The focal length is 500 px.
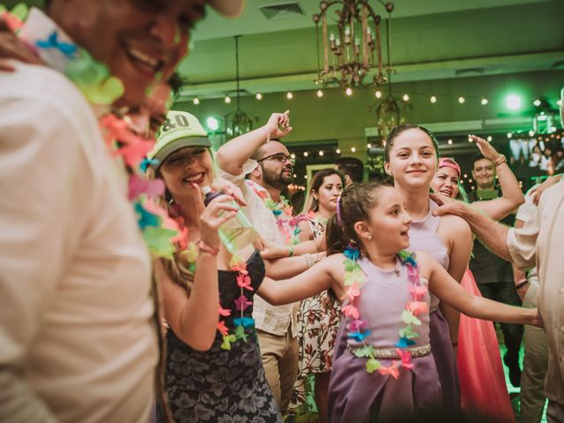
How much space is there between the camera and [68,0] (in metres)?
0.71

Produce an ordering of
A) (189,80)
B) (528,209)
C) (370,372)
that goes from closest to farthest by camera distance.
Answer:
(370,372)
(528,209)
(189,80)

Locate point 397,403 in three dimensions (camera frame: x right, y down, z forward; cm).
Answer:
(43, 71, 185)

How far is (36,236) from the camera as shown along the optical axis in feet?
1.80

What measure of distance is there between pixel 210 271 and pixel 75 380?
2.26 feet

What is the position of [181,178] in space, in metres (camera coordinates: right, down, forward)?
(-0.33, -0.11, 1.64)

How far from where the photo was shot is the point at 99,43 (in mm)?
700

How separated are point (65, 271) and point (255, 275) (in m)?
1.11

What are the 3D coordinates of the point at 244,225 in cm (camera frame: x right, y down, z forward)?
(-12, 4, 154)

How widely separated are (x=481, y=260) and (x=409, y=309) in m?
2.79

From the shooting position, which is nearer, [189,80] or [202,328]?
[202,328]

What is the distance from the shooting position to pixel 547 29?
7805 millimetres

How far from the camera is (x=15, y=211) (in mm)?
540

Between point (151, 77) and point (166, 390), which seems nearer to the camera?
point (151, 77)

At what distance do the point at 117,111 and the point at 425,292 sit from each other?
1.48m

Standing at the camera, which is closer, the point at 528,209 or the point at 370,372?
the point at 370,372

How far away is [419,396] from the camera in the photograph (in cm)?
189

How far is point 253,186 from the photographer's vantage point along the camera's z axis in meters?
3.12

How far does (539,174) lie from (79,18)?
7774 mm

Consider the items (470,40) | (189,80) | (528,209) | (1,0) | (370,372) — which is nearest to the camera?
(370,372)

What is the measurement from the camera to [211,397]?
152 cm

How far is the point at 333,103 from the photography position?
11023mm

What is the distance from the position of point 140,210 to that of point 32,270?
0.32 m
